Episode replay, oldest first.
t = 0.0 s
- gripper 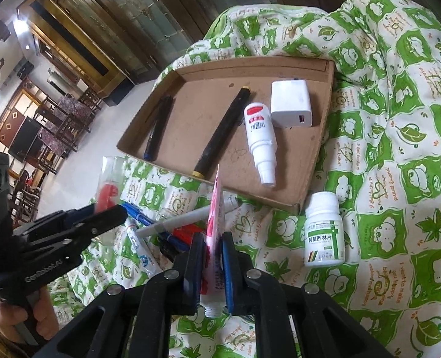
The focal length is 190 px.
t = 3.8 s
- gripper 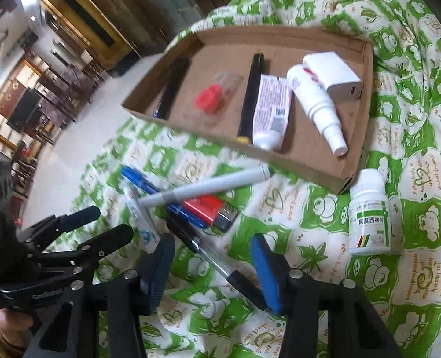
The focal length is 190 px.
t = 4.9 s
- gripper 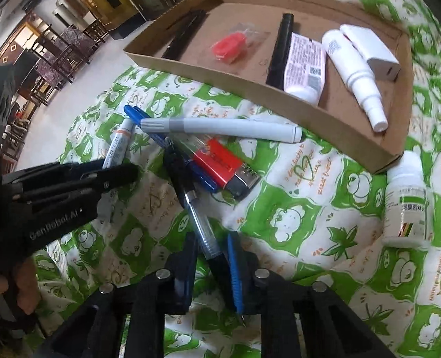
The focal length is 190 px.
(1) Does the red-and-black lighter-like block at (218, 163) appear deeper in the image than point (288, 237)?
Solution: Yes
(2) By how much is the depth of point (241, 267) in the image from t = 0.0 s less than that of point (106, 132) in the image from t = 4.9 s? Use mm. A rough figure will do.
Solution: 90 millimeters
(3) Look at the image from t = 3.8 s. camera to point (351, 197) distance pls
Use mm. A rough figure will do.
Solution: 111 millimeters
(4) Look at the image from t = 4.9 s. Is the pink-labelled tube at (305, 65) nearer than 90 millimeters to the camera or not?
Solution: No
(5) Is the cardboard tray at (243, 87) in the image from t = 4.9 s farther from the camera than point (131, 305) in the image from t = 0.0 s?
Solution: Yes
